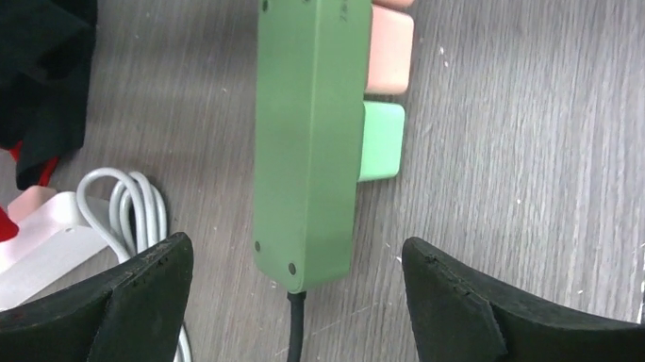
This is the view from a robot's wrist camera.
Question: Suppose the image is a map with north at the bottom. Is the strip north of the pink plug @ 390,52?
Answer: Yes

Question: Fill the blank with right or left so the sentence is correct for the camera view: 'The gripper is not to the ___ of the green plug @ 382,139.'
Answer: Right

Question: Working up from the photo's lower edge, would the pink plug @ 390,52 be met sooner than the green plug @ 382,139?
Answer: No

